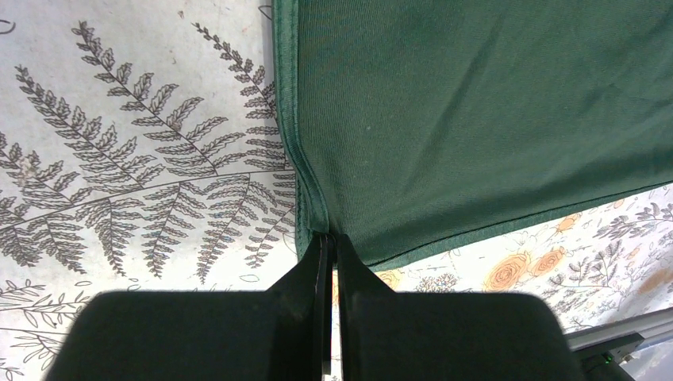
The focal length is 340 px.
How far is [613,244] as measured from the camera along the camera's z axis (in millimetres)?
278

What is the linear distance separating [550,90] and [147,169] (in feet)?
0.575

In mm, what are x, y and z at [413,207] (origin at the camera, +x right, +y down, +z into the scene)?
(38, 7, 171)

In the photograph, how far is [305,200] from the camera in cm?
14.3

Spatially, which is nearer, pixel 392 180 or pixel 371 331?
pixel 371 331

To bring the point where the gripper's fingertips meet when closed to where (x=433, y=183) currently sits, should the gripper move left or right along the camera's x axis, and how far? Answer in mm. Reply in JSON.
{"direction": "right", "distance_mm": 49}

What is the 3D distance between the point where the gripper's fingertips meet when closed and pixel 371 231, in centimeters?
2.7

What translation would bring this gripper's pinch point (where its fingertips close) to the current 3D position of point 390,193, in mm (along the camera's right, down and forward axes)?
(27, -19, 10)

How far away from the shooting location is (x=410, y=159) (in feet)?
0.501

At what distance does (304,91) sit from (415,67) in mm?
44

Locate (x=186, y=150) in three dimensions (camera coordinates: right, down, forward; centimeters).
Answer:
(-5.1, -1.5, 11.4)

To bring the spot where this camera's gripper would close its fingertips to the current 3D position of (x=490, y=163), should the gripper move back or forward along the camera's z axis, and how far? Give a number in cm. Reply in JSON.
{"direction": "forward", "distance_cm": 2.5}

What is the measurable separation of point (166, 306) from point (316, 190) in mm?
110

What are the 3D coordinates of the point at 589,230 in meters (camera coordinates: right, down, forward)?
(0.186, 0.027, 0.250)

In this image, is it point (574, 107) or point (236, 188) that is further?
point (574, 107)

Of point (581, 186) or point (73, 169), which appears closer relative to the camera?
point (73, 169)

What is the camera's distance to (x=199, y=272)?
0.144 meters

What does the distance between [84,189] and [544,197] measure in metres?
0.229

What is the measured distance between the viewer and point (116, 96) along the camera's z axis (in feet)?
0.323

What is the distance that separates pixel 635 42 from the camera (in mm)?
162

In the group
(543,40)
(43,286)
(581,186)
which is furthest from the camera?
(581,186)

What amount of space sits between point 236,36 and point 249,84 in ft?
0.048

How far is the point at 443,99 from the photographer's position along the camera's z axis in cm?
14.2

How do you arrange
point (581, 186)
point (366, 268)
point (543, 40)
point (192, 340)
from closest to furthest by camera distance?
point (192, 340), point (366, 268), point (543, 40), point (581, 186)

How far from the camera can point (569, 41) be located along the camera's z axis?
14.9cm

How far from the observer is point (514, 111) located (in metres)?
0.159

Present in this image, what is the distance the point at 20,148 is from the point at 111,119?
0.026 metres
